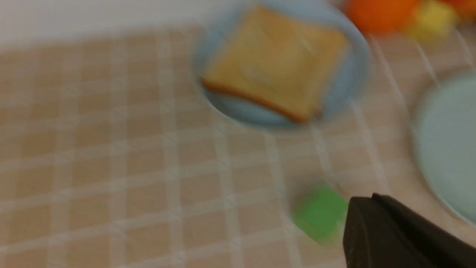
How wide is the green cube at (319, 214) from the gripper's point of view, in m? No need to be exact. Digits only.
0.04

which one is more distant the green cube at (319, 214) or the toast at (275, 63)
toast

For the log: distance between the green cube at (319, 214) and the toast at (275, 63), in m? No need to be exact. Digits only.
0.18

